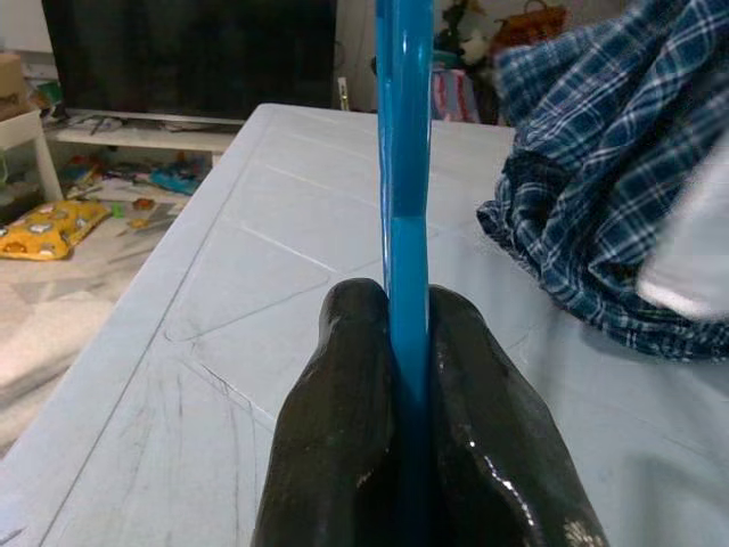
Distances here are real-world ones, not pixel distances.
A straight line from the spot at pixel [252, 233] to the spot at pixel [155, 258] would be 7.4cm long.
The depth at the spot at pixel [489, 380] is 6.5cm.
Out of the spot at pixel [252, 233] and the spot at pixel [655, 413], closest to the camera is the spot at pixel [655, 413].
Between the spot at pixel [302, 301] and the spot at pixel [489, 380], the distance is 22.8cm.
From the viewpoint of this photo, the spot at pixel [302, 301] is 28.5cm away.
